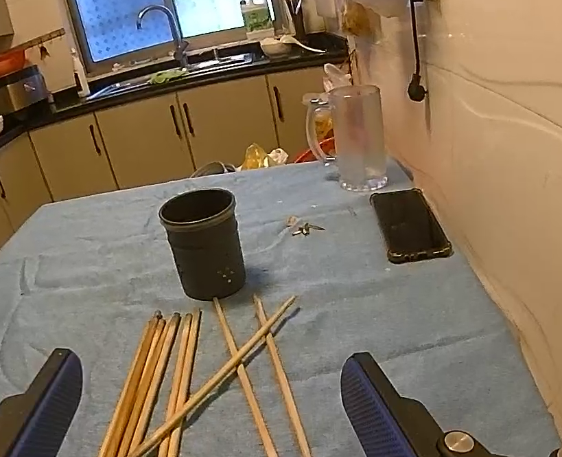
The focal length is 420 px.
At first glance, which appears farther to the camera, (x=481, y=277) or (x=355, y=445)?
(x=481, y=277)

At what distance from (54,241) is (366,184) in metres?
0.50

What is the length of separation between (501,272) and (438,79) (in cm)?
36.3

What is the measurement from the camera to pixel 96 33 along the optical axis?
2.01 m

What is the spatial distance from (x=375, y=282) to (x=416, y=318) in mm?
71

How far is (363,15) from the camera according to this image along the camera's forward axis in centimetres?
110.4

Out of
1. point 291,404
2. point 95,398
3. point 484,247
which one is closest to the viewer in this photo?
point 291,404

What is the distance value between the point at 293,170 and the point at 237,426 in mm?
505

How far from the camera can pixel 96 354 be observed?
38.2cm

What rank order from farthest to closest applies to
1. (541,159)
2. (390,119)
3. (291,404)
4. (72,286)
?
(390,119) > (72,286) > (541,159) > (291,404)

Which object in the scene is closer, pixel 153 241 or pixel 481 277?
pixel 153 241

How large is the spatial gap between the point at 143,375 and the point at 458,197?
0.62m

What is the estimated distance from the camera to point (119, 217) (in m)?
0.66

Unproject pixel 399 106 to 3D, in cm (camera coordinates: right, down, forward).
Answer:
(30.8, -30.7, 102.0)

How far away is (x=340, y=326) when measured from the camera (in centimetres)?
38.8

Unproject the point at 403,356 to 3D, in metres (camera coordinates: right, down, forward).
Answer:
(0.109, 0.108, 0.345)

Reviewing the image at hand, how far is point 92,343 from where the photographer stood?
1.306 feet

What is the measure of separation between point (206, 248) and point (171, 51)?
76.07 inches

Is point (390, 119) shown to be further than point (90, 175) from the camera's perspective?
No

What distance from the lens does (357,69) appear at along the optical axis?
55.08 inches

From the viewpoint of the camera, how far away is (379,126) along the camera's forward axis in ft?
1.96

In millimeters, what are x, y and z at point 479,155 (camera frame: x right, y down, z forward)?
(318, -114, 610)

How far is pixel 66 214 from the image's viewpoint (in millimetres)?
701
